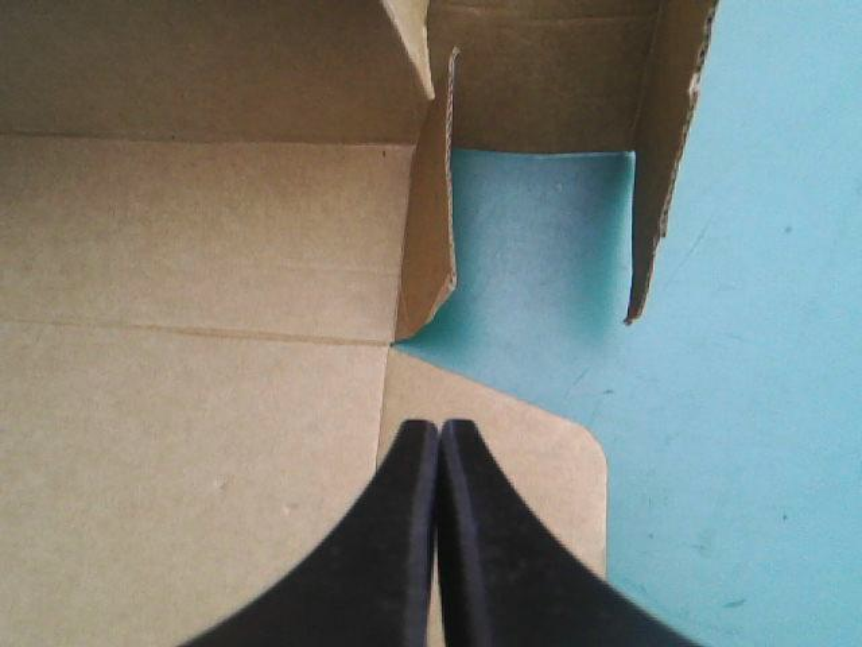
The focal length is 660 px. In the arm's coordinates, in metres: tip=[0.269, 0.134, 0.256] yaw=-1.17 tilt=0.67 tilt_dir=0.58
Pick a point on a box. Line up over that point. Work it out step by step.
Box: at (225, 192)
Spot straight below the gripper: (485, 484)
Offset right in the image: about -0.128 m
Offset up in the image: about 0.139 m
Image right, in the arm's axes = (cos(yaw), sin(yaw)) = (cos(-1.17), sin(-1.17)) = (0.390, -0.921)
Image up, in the arm's axes = (-sin(yaw), cos(yaw)) = (0.921, 0.390)
Move = offset right * image right + offset up * image up = -0.128 * (0.390, -0.921) + 0.139 * (0.921, 0.390) = (0.078, 0.172) m
Target = tip + move = (0.269, 0.134) + (0.078, 0.172) = (0.347, 0.306) m
Length of the move = sqrt(0.078^2 + 0.172^2) = 0.189 m
Lined up before moving (within 0.02 m)? 0.189 >= 0.02, so no
